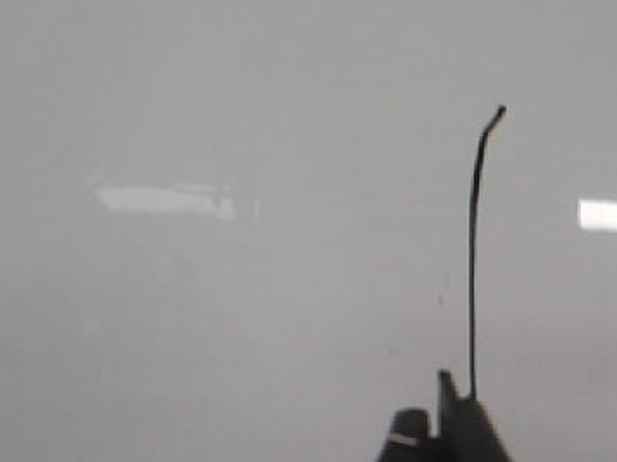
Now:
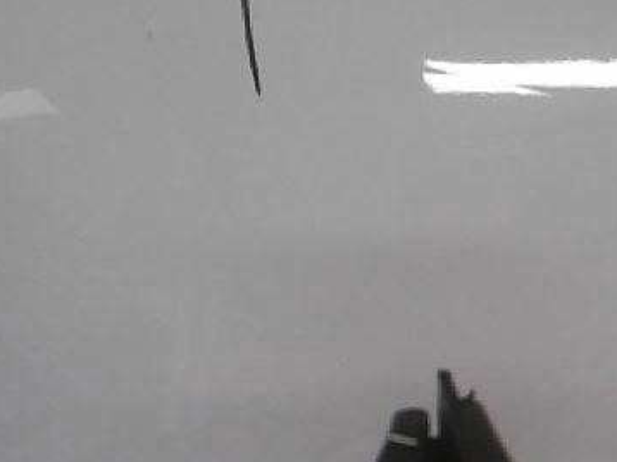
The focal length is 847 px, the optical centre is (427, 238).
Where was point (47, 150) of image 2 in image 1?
[301, 444]
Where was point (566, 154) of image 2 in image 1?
out of view
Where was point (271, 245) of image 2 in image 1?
out of view
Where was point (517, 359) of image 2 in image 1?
out of view
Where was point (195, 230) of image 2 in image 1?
out of view
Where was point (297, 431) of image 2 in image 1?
out of view
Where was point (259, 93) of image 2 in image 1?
hidden
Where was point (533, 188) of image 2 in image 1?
out of view
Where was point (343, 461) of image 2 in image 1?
out of view
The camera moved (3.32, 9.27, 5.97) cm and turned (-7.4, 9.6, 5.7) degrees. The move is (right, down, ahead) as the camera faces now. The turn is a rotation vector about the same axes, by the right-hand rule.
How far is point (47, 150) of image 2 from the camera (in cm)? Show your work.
Match in image 1: (301, 444)
Lens distortion: small
Without the rotation = (301, 444) rotated by (7.4, -9.6, -5.7) degrees = (172, 355)
Parallax in y = 355 - 150 = 205 px
Pixels from centre = 355 - 238 = 117 px
Depth = (focal length * move down - pixels from centre * move ahead) / parallax = (847 * 9.27 - 117 * 5.97) / 205 = (7851.69 - 698.49) / 205 = 7153.2 / 205 = 34.9 cm
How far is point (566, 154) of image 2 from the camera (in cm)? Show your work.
Match in image 1: out of view, so can't triangulate
Depth ~ 33.9 cm
